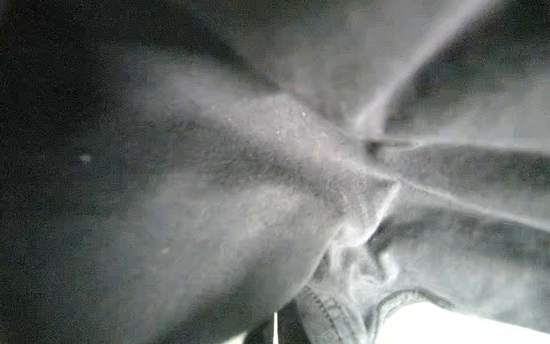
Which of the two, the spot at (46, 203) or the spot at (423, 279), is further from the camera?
The spot at (423, 279).
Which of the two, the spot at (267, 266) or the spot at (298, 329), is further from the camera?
The spot at (267, 266).
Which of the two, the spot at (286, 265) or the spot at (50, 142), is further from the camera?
The spot at (286, 265).
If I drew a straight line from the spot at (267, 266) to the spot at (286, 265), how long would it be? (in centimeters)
1.1 cm.
